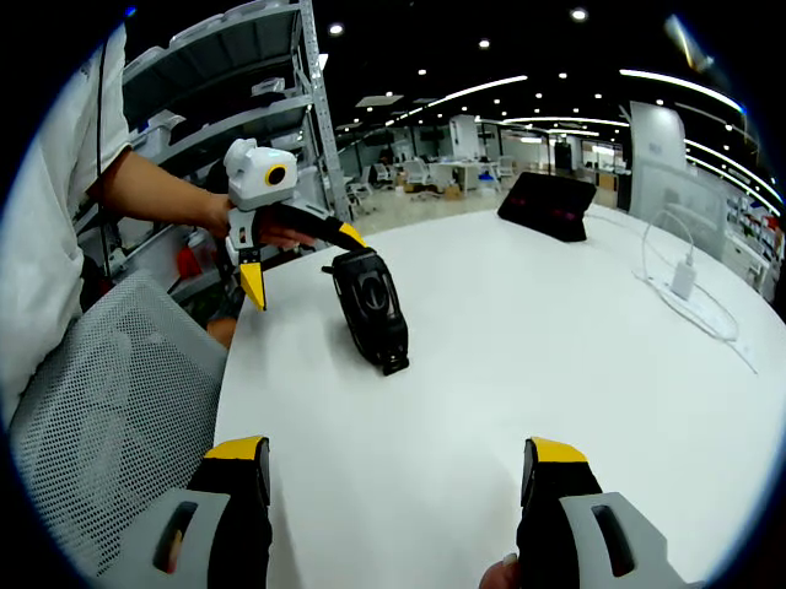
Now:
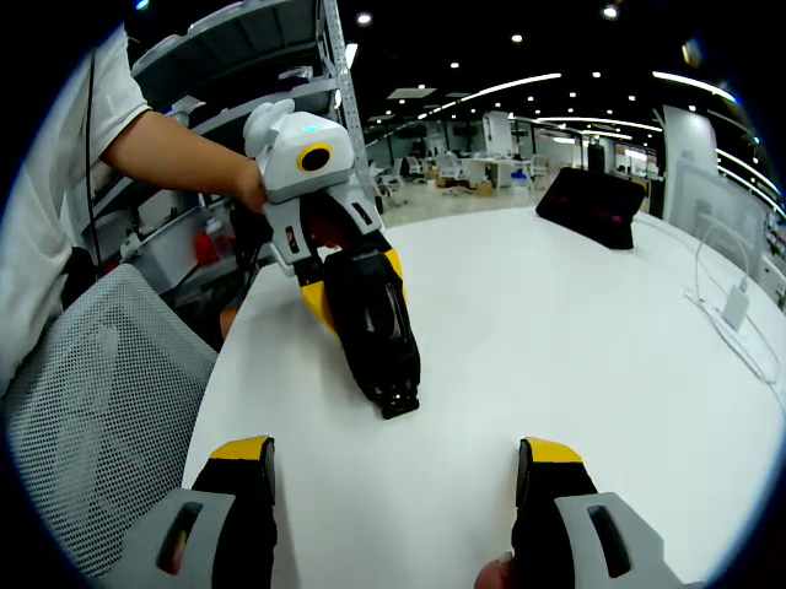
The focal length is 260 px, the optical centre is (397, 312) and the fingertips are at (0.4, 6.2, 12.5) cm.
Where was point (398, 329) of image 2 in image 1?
[392, 307]
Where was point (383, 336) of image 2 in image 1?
[382, 313]
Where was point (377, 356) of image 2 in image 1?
[379, 329]
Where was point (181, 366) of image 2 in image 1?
[194, 363]
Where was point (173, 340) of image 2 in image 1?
[187, 340]
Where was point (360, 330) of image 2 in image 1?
[366, 310]
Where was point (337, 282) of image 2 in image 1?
[345, 278]
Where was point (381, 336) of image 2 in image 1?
[380, 313]
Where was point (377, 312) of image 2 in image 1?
[379, 294]
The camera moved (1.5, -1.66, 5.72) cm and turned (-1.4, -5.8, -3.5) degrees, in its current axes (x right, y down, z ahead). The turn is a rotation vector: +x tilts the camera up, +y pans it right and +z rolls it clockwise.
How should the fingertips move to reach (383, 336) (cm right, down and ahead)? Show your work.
Match in image 1: (382, 313)
Lens distortion: small
Without the rotation = (382, 313) rotated by (1.4, 5.8, 3.5) degrees = (408, 307)
Parallax in y = 307 − 336 = -29 px
Pixels from centre = 307 − 312 = -5 px
Depth = (focal length × move down − pixels from centre × move ahead) ÷ parallax = (260 × (-1.66) − (-5) × 5.72) ÷ (-29) = (-431.6 − (-28.6)) ÷ (-29) = -403 ÷ (-29) = 13.9 cm
Right of the camera = (x − centre x) × depth ÷ focal length = (383 − 397) × 13.9 ÷ 260 = -0.7 cm
Down from the camera = (y − centre y) × depth ÷ focal length = (336 − 312) × 13.9 ÷ 260 = 1.3 cm
Offset = (right, down, depth) − fingertips = (-0.7, 1.3, 13.9) − (0.4, 6.2, 12.5) = (-1.1, -4.9, 1.4) cm
Is that point where the fingertips would close? no
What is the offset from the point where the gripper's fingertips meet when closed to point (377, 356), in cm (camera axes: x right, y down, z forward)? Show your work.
Match in image 1: (379, 329)
Lens distortion: small
Without the rotation = (379, 329) rotated by (1.4, 5.8, 3.5) degrees = (405, 322)
Parallax in y = 322 − 356 = -34 px
Pixels from centre = 322 − 312 = 10 px
Depth = (focal length × move down − pixels from centre × move ahead) ÷ parallax = (260 × (-1.66) − 10 × 5.72) ÷ (-34) = (-431.6 − 57.2) ÷ (-34) = -488.8 ÷ (-34) = 14.4 cm
Right of the camera = (x − centre x) × depth ÷ focal length = (377 − 397) × 14.4 ÷ 260 = -1.1 cm
Down from the camera = (y − centre y) × depth ÷ focal length = (356 − 312) × 14.4 ÷ 260 = 2.4 cm
Offset = (right, down, depth) − fingertips = (-1.1, 2.4, 14.4) − (0.4, 6.2, 12.5) = (-1.5, -3.8, 1.9) cm
Is that point where the fingertips would close? no
